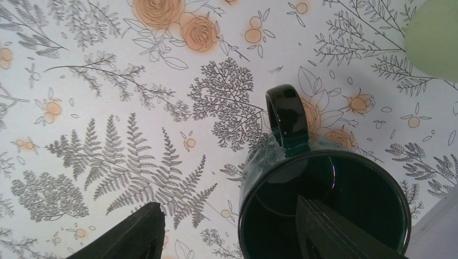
Query: What is the 3D position of the glossy handle relative to the camera, given as x, y, z in millimeters with axes x right, y down, z forward?
Result: (30, -13, 127)
